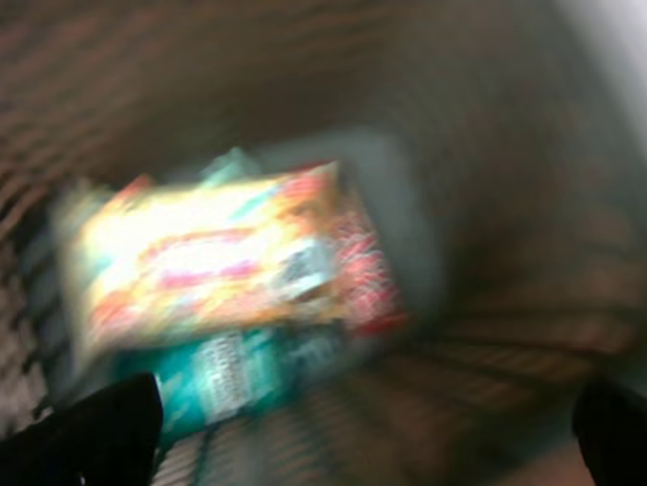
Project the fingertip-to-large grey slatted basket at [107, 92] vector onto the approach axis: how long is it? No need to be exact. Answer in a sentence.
The forward distance from the fingertips along the approach axis to the large grey slatted basket is 0.22 m.
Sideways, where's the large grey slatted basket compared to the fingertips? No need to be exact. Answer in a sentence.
The lateral shift required before the jaws line up with the large grey slatted basket is 0.16 m left.
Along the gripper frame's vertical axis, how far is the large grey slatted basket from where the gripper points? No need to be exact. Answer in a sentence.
The gripper's vertical error to the large grey slatted basket, expressed in its own frame, is 0.04 m up.
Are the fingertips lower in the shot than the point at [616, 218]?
Yes.
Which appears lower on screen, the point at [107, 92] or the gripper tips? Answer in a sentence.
In the photo, the gripper tips appear lower than the point at [107, 92].
